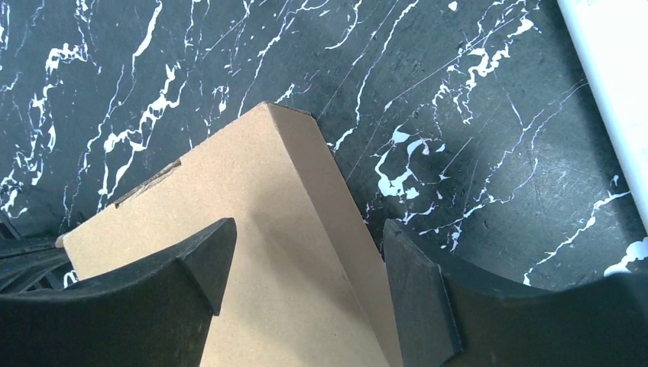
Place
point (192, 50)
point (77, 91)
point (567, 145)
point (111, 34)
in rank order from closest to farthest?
1. point (567, 145)
2. point (192, 50)
3. point (111, 34)
4. point (77, 91)

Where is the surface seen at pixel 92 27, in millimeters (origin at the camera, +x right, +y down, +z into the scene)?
(-204, -140, 288)

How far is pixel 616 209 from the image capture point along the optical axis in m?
0.159

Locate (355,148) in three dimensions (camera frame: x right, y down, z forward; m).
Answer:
(0.019, -0.024, 0.207)

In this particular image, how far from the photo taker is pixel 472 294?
63mm

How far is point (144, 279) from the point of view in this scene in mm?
78

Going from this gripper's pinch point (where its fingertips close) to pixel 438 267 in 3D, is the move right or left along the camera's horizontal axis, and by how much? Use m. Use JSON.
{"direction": "right", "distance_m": 0.037}

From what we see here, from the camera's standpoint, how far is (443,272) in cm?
8.2

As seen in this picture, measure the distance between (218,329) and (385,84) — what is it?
0.170m

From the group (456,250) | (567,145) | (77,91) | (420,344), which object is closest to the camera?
(420,344)

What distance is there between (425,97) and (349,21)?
2.57 inches

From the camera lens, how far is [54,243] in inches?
9.92

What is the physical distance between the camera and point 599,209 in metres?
0.162

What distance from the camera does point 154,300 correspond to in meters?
0.077

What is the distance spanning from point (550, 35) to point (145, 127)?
28.7 centimetres

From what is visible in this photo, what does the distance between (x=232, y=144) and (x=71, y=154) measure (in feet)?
0.841

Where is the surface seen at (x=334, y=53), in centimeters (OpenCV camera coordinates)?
(0.6, -8.2, 20.5)

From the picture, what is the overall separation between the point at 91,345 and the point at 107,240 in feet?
0.600

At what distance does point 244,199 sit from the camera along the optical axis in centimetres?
16.7

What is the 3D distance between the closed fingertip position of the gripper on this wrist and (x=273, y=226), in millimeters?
22

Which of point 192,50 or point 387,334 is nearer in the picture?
point 387,334

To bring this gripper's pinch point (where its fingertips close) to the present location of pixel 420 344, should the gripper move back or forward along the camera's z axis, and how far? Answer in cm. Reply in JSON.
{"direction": "back", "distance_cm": 5.4}

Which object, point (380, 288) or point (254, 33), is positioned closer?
point (380, 288)

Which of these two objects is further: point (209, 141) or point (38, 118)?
point (38, 118)

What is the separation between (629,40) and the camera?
0.136m

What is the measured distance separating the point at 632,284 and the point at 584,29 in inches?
6.13

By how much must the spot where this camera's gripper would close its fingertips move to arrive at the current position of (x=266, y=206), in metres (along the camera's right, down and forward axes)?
(-0.021, -0.008, 0.013)
